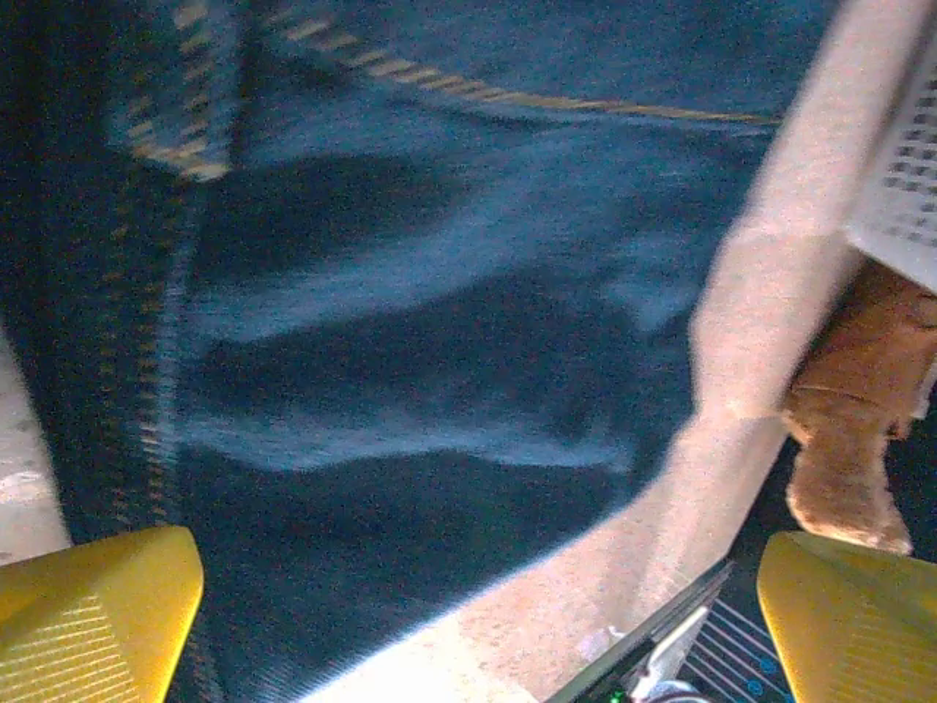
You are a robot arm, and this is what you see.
Question: remaining TCP advance to the denim, in centimetres? Answer in JSON.
Answer: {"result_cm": 6.1}

Question: Given the wrist camera frame, should the end effector be moved up or down to point directly at the denim? Answer in JSON.
Answer: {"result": "up"}

